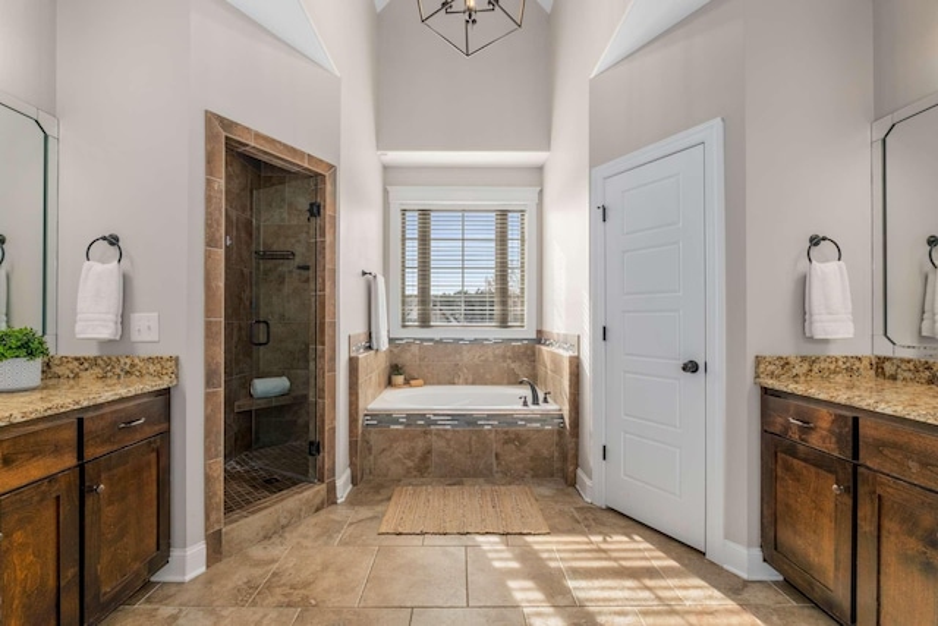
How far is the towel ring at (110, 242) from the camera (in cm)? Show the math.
Edges: (85, 249), (122, 249)
True span ≈ 17.0 cm
Span in pixels = 122 − 85 = 37 px
Focal length ≈ 470 px
Distance = focal length × true span / span in pixels = 470 × 17.0 / 37 = 215.9 cm
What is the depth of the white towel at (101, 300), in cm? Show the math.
Edges: (100, 262), (97, 339)
True span ≈ 34.2 cm
Span in pixels = √((100 − 97)² + (339 − 262)²) = 77 px
Distance = focal length × true span / span in pixels = 470 × 34.2 / 77 = 208.8 cm
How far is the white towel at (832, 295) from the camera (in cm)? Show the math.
Edges: (830, 260), (830, 339)
True span ≈ 35.8 cm
Span in pixels = 339 − 260 = 79 px
Distance = focal length × true span / span in pixels = 470 × 35.8 / 79 = 213.0 cm
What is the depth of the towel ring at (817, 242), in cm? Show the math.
Edges: (807, 249), (841, 249)
True span ≈ 16.2 cm
Span in pixels = 841 − 807 = 34 px
Distance = focal length × true span / span in pixels = 470 × 16.2 / 34 = 223.9 cm
